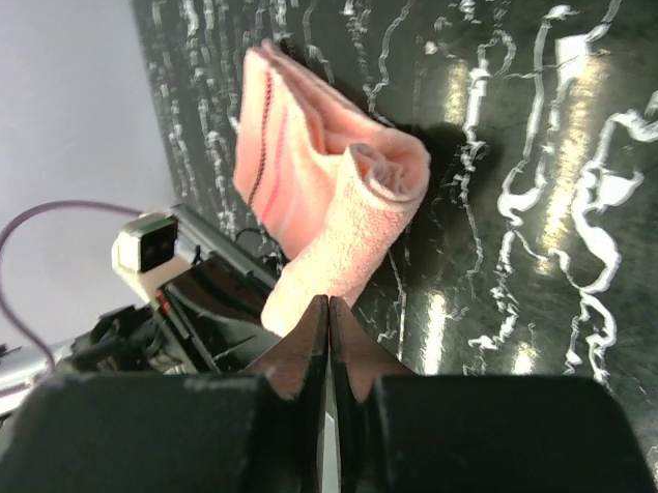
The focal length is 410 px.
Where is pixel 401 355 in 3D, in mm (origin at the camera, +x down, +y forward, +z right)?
(24, 87, 16)

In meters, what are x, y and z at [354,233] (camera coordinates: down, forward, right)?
(-0.008, 0.239, 0.015)

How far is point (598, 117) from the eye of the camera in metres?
0.176

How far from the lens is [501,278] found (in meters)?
0.245

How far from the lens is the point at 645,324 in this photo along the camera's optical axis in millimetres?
188

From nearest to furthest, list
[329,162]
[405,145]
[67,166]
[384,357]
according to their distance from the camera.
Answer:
[384,357] < [405,145] < [329,162] < [67,166]

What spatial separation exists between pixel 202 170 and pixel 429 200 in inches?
17.10

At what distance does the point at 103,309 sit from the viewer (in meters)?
0.834

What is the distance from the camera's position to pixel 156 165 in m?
0.778

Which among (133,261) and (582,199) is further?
(133,261)

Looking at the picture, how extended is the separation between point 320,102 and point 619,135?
0.643 ft

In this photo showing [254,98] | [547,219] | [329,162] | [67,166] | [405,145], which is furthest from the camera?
[67,166]

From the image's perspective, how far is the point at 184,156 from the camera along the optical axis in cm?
65.8

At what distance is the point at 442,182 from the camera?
0.841ft

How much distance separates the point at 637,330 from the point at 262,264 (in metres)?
0.428

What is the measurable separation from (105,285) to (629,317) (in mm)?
865

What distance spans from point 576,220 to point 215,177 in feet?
1.590

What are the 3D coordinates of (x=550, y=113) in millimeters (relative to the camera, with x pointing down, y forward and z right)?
(-64, 192, 106)

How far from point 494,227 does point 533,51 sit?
9.4cm

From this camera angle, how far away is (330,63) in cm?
30.6

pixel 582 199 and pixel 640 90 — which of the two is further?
pixel 582 199

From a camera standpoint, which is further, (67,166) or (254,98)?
(67,166)

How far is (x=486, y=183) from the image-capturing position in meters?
0.232
